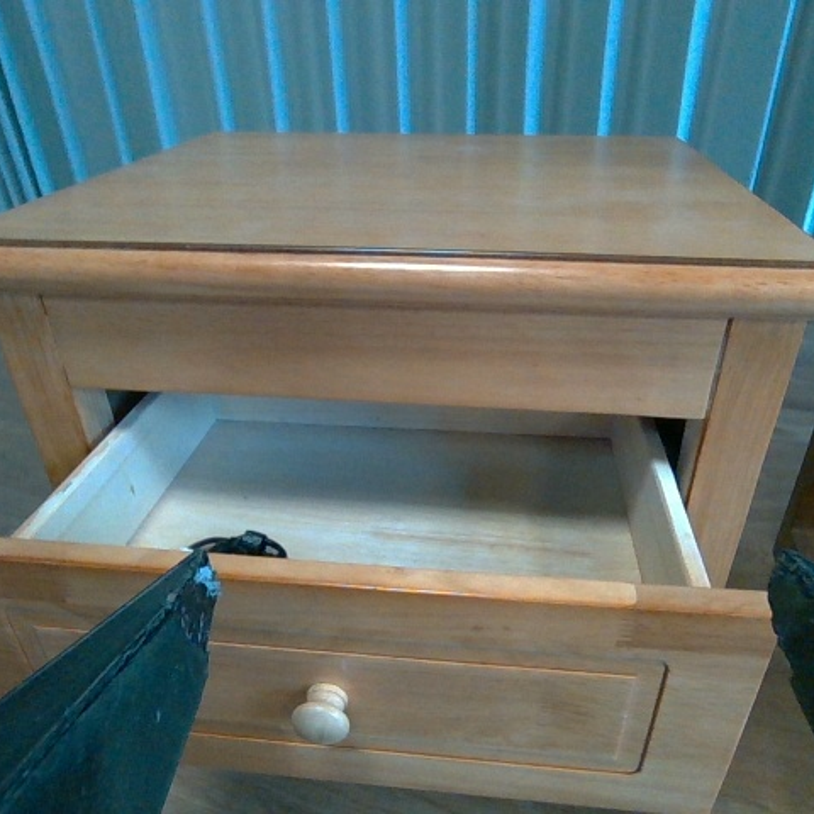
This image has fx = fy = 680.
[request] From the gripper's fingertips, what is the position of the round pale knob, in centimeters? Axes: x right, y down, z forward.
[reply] -5.3, 10.7, 18.6
